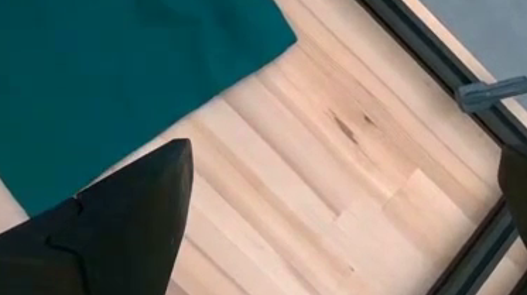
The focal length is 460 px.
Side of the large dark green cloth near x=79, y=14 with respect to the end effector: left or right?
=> The answer is left.
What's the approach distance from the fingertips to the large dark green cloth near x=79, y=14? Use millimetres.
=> Around 233 millimetres forward.
